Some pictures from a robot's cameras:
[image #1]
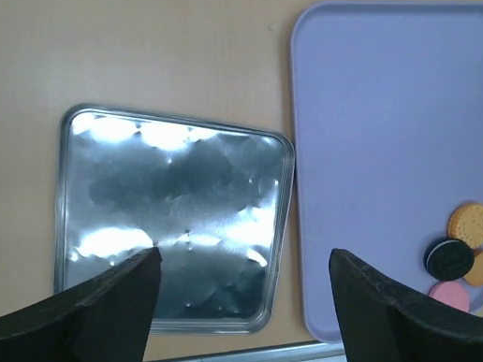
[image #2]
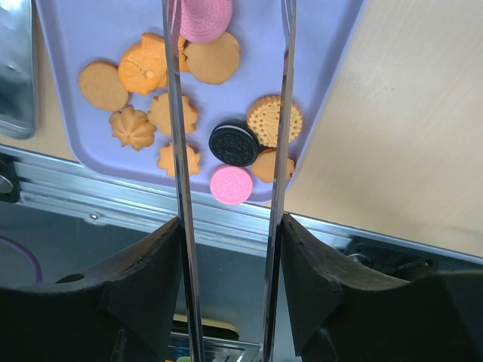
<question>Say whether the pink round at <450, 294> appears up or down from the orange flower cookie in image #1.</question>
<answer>down</answer>
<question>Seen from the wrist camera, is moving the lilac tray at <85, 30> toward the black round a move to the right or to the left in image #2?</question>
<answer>right</answer>
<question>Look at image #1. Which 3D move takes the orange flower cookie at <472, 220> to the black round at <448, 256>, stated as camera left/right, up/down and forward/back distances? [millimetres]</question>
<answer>left by 27, then down by 36, then back by 5</answer>
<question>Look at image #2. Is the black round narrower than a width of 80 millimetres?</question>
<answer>Yes.</answer>
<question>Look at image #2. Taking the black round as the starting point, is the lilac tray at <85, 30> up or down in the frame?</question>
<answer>up</answer>
